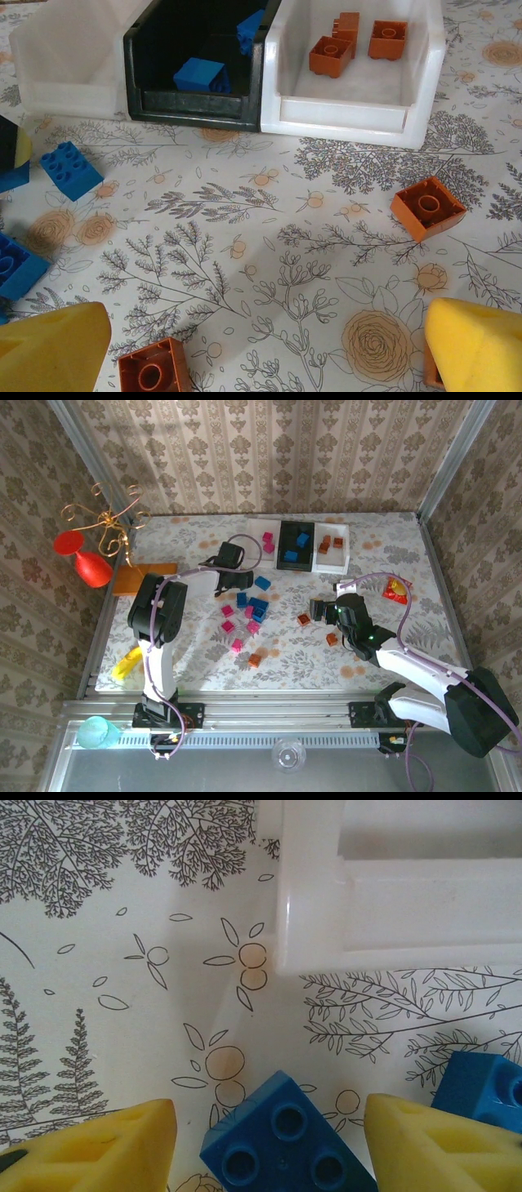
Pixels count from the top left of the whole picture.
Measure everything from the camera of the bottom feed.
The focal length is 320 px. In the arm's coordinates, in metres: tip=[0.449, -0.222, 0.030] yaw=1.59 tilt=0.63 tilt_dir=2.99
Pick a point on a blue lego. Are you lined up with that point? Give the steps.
Blue lego: at (286, 1139)
Going straight down, the gripper lands at: (269, 1112)
Error right in the image ~ 0.003 m
Error up in the image ~ -0.004 m
Image right, in the arm's axes = (cos(yaw), sin(yaw)) = (cos(1.59), sin(1.59)) = (-0.019, 1.000)
Image up, in the arm's axes = (-sin(yaw), cos(yaw)) = (-1.000, -0.019)
Move = error right * image right + error up * image up = 0.003 * (-0.019, 1.000) + (-0.004) * (-1.000, -0.019) = (0.004, 0.003) m
New position = tip + move = (0.449, -0.222) + (0.004, 0.003) = (0.453, -0.219) m
Distance to move = sqrt(0.004**2 + 0.003**2) = 0.005 m
Lined up (within 0.02 m)? 0.005 < 0.02, so yes
